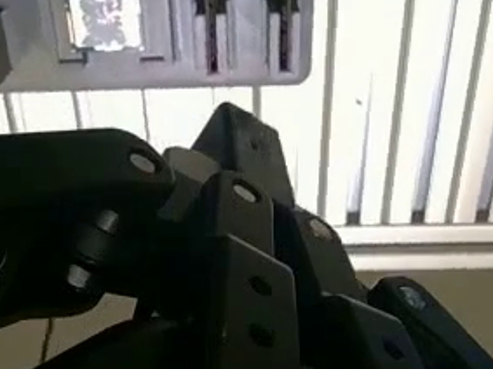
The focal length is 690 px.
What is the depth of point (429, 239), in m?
0.43
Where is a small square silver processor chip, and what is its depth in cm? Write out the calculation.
Location: (105, 11)
Opposite edges: (68, 17), (139, 13)
Size in the image = √((139 - 68)² + (17 - 13)²) = 71 px
Real size ≈ 3.6 cm
Distance from the camera = focal length × real size / size in the image = 690 × 3.6 / 71 = 35.0 cm
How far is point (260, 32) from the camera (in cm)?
35.3
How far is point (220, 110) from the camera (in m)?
0.16
